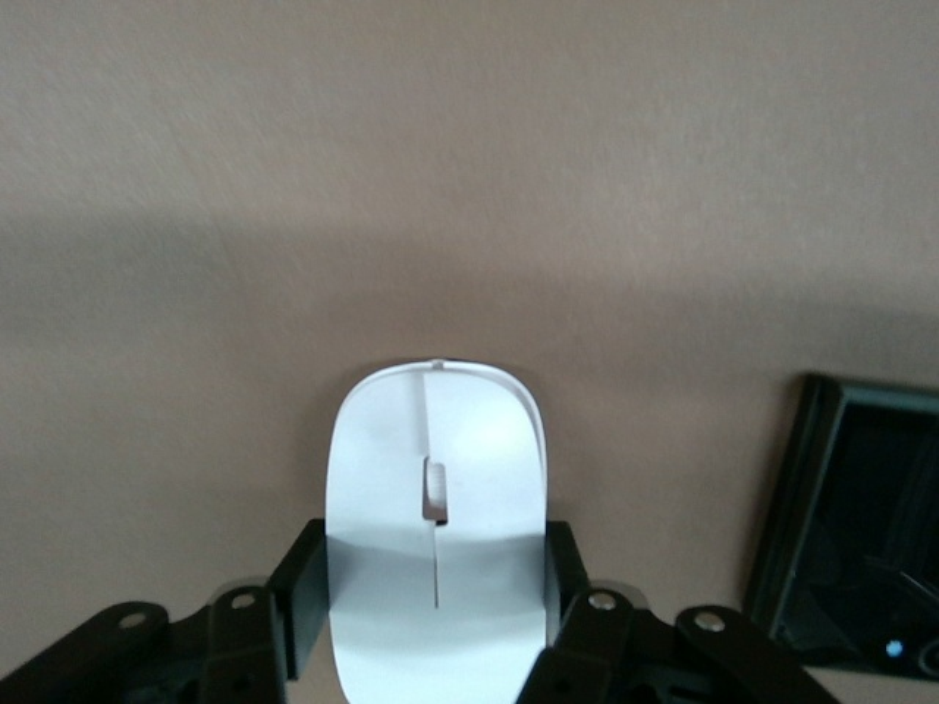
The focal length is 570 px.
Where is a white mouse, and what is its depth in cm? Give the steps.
Pixel: (437, 468)
Edges: (326, 532), (543, 532)
Apparent span = 543 - 326 = 217 px
Physical span: about 5.6 cm
Depth = focal length * physical span / apparent span = 570 * 5.6 / 217 = 14.7 cm
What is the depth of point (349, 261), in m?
0.147
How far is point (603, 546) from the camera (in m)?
0.164
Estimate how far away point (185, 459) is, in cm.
15.8
